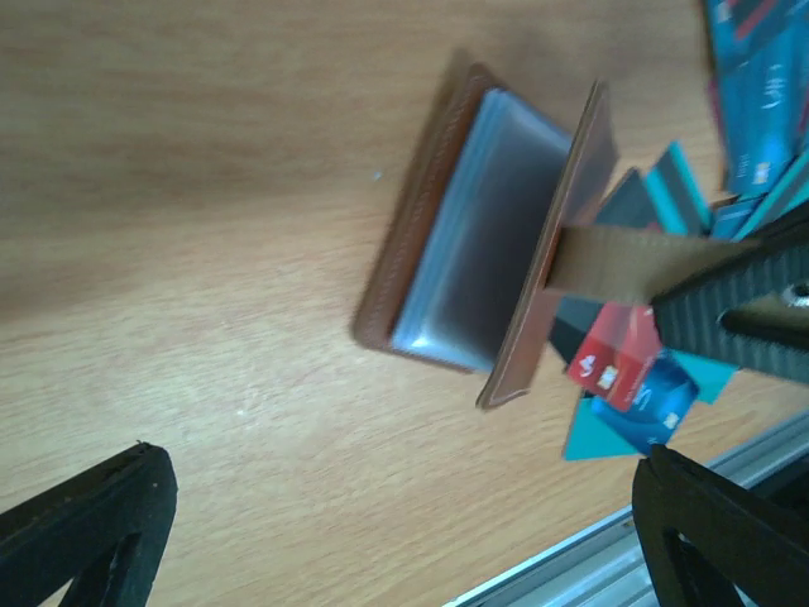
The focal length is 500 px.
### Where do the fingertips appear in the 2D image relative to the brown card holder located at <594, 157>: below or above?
Below

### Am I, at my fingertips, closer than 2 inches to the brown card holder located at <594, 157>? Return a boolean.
False

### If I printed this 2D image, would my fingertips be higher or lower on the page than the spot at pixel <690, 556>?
Higher

